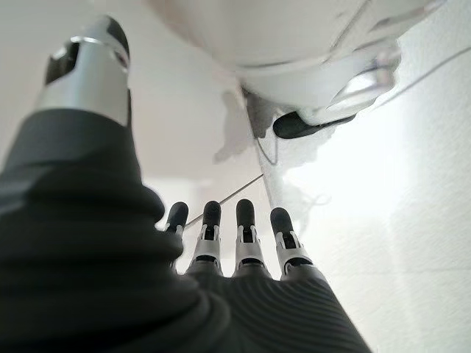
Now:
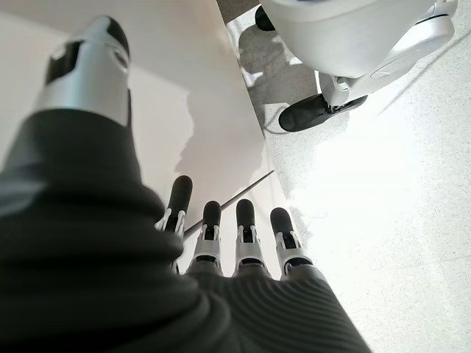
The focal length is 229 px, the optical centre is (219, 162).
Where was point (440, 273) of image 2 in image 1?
[405, 283]
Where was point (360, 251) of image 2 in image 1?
[334, 255]
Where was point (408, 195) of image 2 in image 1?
[383, 209]
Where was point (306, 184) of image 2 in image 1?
[292, 189]
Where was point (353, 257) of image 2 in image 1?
[328, 260]
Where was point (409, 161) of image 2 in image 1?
[388, 178]
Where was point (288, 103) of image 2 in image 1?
[282, 112]
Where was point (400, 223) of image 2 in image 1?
[373, 234]
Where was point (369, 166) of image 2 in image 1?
[350, 179]
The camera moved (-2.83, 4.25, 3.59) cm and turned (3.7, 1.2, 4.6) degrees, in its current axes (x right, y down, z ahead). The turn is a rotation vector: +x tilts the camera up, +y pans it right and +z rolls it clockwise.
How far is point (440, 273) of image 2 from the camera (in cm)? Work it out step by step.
In image 1: (405, 283)
Lens distortion: too large to triangulate
Depth: about 49.6 cm
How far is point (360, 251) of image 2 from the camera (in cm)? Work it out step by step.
In image 1: (334, 255)
Lens distortion: too large to triangulate
Depth: about 54.5 cm
